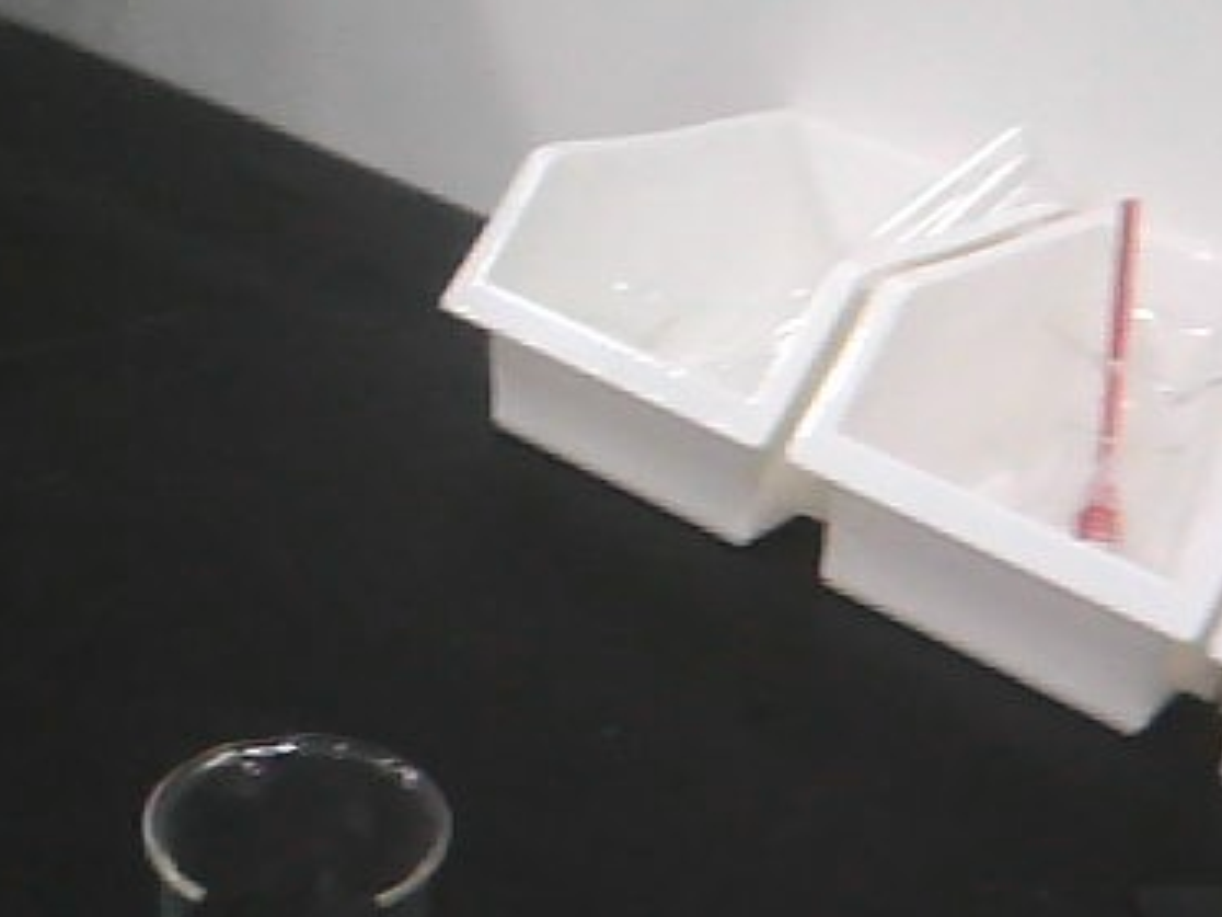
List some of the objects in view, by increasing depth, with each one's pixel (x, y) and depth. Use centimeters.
- red stirring stick: [1102, 517], 66.5 cm
- white plastic bin: [658, 313], 74.2 cm

